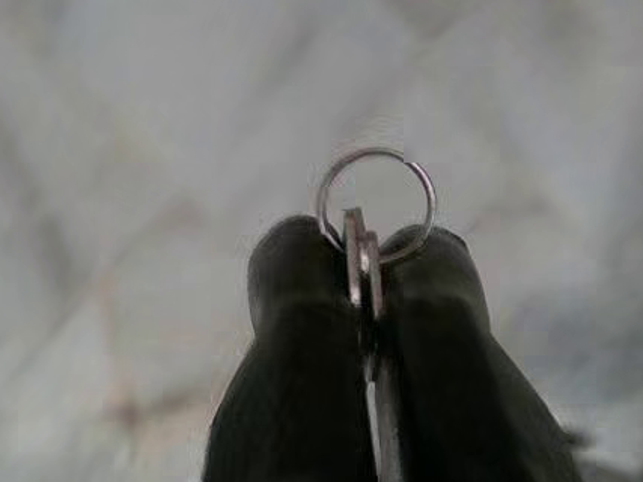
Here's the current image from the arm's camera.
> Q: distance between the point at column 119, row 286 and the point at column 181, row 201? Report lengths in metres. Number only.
0.110
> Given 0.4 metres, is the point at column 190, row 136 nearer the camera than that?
No.
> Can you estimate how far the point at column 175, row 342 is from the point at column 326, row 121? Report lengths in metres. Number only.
0.277
